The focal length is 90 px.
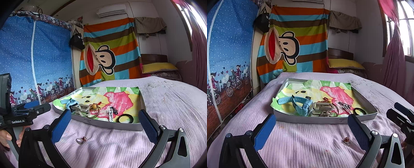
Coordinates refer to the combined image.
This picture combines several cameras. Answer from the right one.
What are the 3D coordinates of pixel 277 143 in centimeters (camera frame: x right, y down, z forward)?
(-6.3, 11.1, 12.5)

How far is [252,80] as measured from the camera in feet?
3.719

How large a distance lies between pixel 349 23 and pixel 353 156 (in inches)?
85.67

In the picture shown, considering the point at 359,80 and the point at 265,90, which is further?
the point at 359,80

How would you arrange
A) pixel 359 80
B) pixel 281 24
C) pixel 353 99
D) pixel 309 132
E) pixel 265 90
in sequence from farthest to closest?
1. pixel 281 24
2. pixel 359 80
3. pixel 353 99
4. pixel 265 90
5. pixel 309 132

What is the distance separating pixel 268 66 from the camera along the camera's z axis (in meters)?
1.228

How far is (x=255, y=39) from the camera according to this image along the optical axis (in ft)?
3.250

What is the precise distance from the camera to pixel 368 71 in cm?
130.5

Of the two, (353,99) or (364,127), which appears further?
(353,99)

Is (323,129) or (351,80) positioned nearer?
(323,129)

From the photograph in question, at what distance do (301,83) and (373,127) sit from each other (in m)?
0.360

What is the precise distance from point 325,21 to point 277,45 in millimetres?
1092

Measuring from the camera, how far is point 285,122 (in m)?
0.194

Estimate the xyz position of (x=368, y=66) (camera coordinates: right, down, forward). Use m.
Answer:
(1.061, -0.348, 1.311)

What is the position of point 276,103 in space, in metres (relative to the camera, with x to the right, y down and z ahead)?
(-0.096, 0.054, 0.227)

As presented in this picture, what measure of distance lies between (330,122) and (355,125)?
14.4 centimetres

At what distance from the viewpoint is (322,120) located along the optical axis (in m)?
0.200

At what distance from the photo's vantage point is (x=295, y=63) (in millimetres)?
1485

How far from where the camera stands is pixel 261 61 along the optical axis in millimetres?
1216

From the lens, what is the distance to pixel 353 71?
4.265 feet

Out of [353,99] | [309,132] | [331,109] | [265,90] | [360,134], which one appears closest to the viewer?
[360,134]

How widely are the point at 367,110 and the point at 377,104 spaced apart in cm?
8.6

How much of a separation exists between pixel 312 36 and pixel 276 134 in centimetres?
172.1
